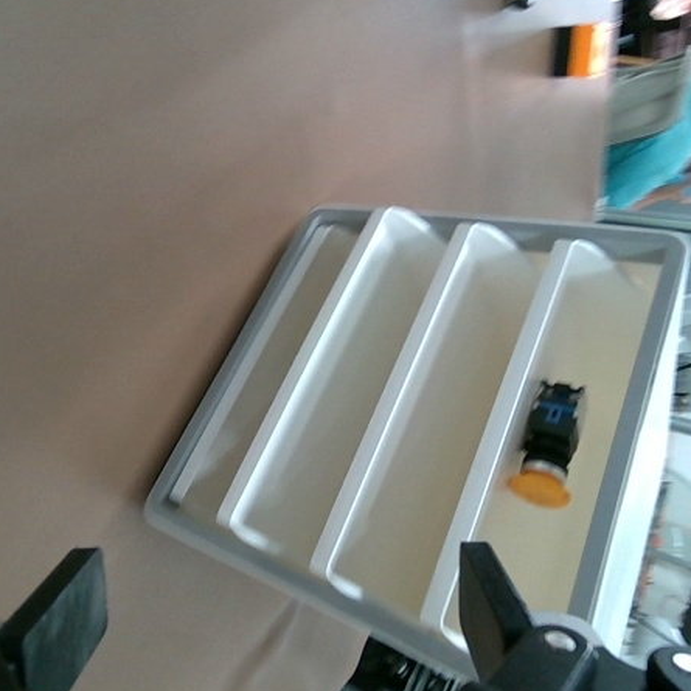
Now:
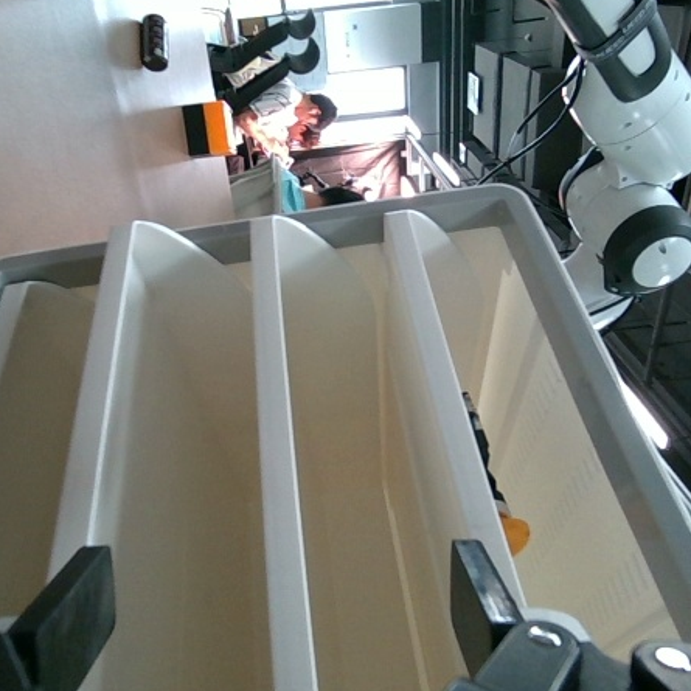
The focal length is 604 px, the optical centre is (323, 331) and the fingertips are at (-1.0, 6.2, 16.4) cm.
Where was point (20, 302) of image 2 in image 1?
[322, 240]
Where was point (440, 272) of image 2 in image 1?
[600, 290]
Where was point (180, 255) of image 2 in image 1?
[416, 233]
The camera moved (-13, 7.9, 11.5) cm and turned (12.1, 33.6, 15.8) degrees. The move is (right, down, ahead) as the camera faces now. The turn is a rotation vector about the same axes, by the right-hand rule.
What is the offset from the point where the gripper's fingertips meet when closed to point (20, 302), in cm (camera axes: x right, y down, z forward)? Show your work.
In image 1: (322, 240)
Lens distortion: small
Corrected for the turn = (322, 240) rotated by (-12.1, -33.6, -15.8) degrees = (-87, 427)
Parallax in y = 427 - 302 = 125 px
Pixels from centre = 427 - 331 = 96 px
Depth = (focal length * move down - pixels from centre * move ahead) / parallax = (604 * 7.9 - 96 * 11.5) / 125 = (4771.6 - 1104) / 125 = 3667.6 / 125 = 29.3 cm
Right of the camera = (x - centre x) * depth / focal length = (20 - 323) * 29.3 / 604 = -14.7 cm
Down from the camera = (y - centre y) * depth / focal length = (302 - 331) * 29.3 / 604 = -1.4 cm
From the fingertips = (right, down, depth) - fingertips = (-14.7, -1.4, 29.3) - (-1.0, 6.2, 16.4) = (-13.7, -7.6, 12.9) cm
Between the fingers? no
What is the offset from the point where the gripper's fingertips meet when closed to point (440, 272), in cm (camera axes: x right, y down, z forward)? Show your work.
In image 1: (600, 290)
Lens distortion: small
Corrected for the turn = (600, 290) rotated by (-12.1, -33.6, -15.8) degrees = (228, 398)
Parallax in x = 228 - 440 = -212 px
Pixels from centre = 228 - 323 = -95 px
Depth = (focal length * move right - pixels from centre * move ahead) / parallax = (604 * (-13) - (-95) * 11.5) / (-212) = (-7852 - (-1092.5)) / (-212) = -6759.5 / (-212) = 31.9 cm
Right of the camera = (x - centre x) * depth / focal length = (440 - 323) * 31.9 / 604 = 6.2 cm
Down from the camera = (y - centre y) * depth / focal length = (272 - 331) * 31.9 / 604 = -3.1 cm
From the fingertips = (right, down, depth) - fingertips = (6.2, -3.1, 31.9) - (-1.0, 6.2, 16.4) = (7.2, -9.3, 15.5) cm
Between the fingers? no
